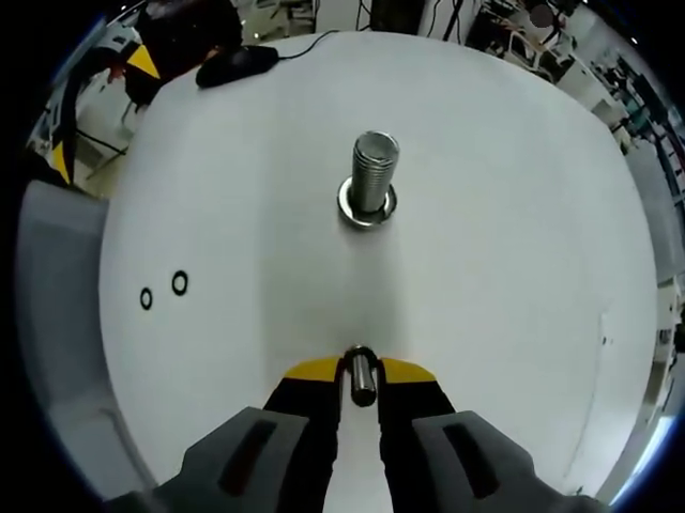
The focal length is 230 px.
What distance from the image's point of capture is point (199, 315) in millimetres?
132

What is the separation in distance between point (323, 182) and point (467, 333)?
0.144 metres

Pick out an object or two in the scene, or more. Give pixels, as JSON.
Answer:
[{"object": "small bolt", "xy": [363, 378]}]

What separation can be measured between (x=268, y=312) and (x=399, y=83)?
240mm

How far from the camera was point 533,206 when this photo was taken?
0.510 ft

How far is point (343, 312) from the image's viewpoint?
5.36 inches

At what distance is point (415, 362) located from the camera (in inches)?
5.16

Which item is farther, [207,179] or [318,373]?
[207,179]

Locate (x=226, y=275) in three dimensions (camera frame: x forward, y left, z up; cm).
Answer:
(13.8, 8.4, -0.9)

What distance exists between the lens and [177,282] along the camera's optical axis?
0.136 m

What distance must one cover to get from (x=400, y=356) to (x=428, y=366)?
2.1 centimetres

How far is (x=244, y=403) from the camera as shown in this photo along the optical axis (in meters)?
0.122

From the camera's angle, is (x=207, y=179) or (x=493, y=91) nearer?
(x=207, y=179)

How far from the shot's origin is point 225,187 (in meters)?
0.150

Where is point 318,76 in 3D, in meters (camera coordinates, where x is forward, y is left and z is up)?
(0.175, 0.033, 0.190)

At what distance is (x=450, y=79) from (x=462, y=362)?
289 millimetres

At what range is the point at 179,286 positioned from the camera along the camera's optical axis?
135 mm

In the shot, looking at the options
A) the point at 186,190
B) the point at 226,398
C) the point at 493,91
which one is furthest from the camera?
the point at 493,91
